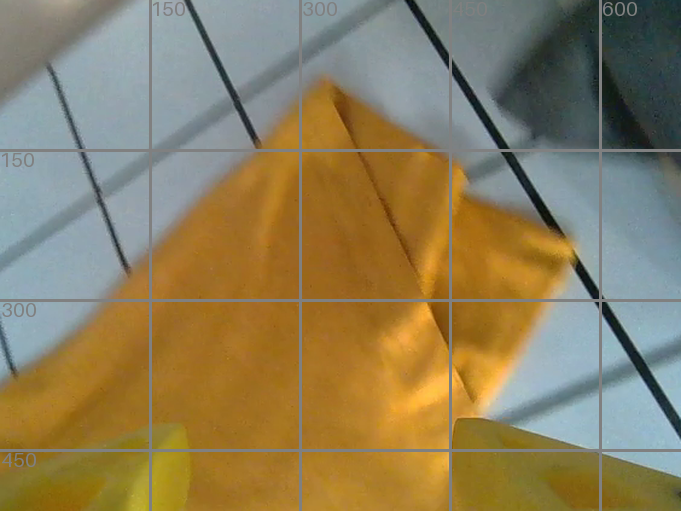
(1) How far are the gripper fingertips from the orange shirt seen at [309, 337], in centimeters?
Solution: 13.3 centimeters
